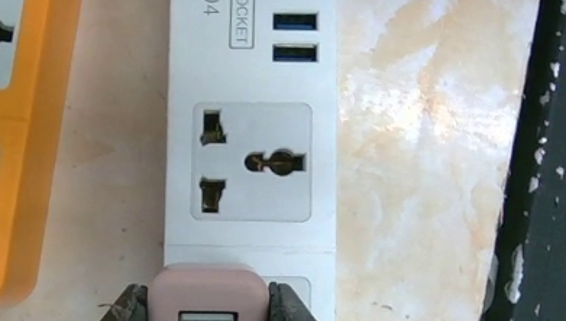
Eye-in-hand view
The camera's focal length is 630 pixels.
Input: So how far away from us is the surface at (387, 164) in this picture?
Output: about 214 millimeters
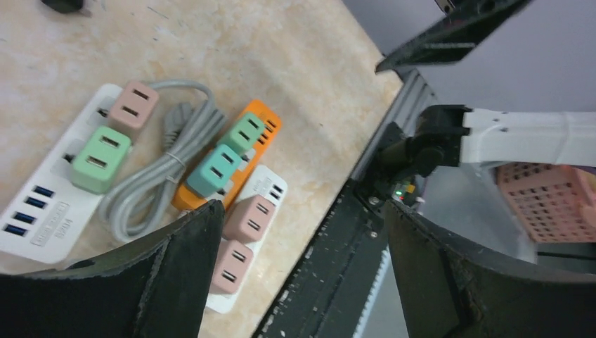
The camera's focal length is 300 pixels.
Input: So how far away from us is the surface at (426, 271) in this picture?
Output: about 97 millimeters
